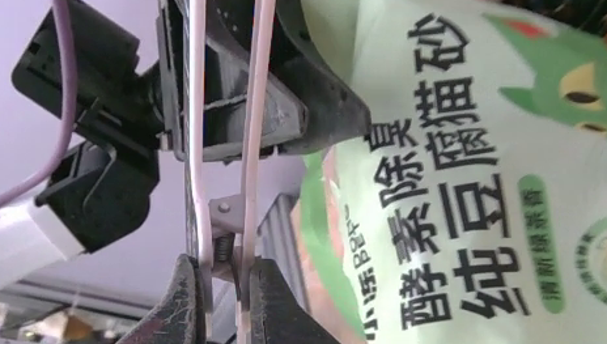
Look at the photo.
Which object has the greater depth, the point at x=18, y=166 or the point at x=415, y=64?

point at x=18, y=166

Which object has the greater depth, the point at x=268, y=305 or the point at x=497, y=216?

point at x=497, y=216

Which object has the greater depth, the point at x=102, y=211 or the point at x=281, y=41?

point at x=102, y=211

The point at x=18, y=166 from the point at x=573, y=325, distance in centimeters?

66.1

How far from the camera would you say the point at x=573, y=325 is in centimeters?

23.1

